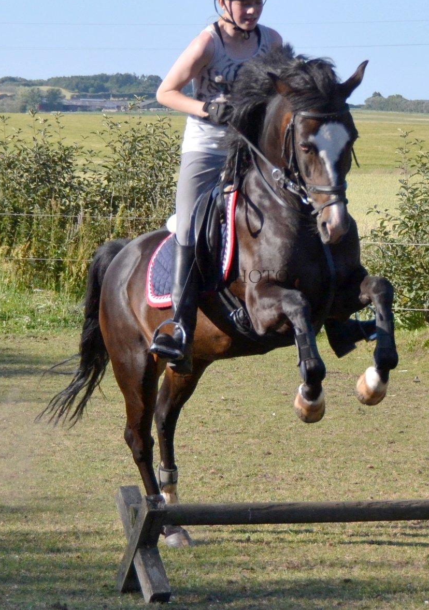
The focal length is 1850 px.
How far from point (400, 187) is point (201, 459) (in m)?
10.3

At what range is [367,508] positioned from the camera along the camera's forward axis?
9.12 meters

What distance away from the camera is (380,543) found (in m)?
11.6

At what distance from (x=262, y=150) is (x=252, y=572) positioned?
237 centimetres

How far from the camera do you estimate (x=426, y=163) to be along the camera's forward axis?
25795mm

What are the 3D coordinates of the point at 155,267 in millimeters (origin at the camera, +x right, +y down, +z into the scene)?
(-370, -233, 11660)

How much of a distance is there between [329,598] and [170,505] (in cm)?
94

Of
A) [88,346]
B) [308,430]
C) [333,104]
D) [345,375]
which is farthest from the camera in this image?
[345,375]

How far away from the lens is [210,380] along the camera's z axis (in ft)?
74.6

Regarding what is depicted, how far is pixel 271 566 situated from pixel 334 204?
2811 mm

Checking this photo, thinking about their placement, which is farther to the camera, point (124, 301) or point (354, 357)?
point (354, 357)

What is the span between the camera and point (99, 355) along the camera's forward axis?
1423 cm

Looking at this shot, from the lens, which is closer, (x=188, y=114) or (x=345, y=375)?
(x=188, y=114)

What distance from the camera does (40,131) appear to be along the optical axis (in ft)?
109

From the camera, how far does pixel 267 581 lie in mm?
10037

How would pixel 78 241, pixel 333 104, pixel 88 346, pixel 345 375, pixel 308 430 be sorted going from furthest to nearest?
pixel 78 241 > pixel 345 375 > pixel 308 430 > pixel 88 346 > pixel 333 104

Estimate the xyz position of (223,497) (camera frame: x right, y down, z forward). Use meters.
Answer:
(0.06, 1.38, 13.32)

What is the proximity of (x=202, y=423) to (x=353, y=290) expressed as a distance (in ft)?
28.2

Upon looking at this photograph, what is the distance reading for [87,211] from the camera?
30573mm

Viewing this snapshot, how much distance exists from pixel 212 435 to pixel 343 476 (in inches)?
122

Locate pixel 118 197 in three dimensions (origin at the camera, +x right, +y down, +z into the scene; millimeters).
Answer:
(-1566, -1761, 30344)

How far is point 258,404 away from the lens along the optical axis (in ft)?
65.4

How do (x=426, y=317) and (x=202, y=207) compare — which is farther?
(x=426, y=317)
